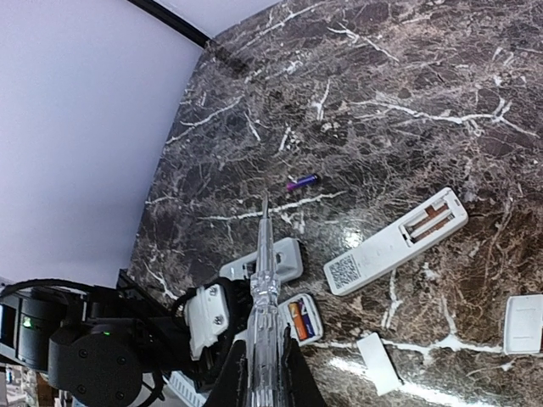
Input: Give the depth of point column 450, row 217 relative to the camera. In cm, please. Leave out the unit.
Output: 21.6
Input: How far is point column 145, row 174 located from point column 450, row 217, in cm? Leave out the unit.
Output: 70.7
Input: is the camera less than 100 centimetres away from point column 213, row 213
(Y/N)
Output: Y
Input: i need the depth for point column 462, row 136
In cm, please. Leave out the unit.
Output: 24.0
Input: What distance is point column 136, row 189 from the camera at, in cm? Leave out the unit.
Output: 71.3
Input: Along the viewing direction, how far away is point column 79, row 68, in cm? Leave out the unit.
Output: 58.1
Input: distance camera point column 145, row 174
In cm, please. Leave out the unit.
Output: 72.9
